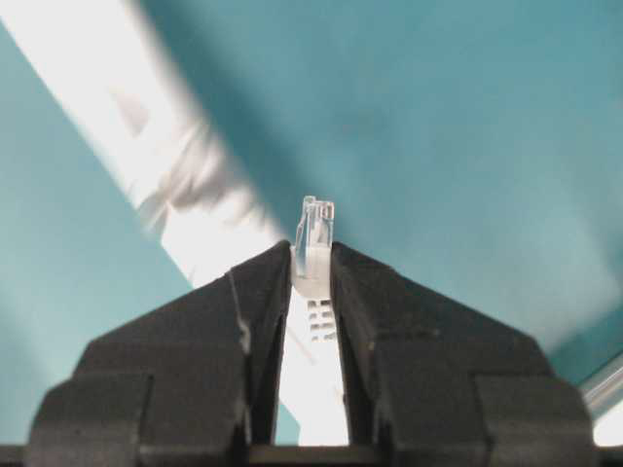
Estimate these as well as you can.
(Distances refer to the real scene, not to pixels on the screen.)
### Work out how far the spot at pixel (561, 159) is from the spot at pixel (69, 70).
18.7 centimeters

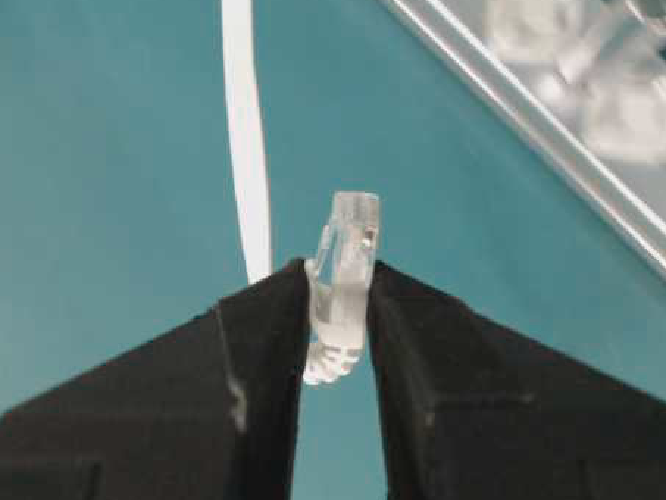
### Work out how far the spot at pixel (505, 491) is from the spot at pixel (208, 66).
19.6 centimeters

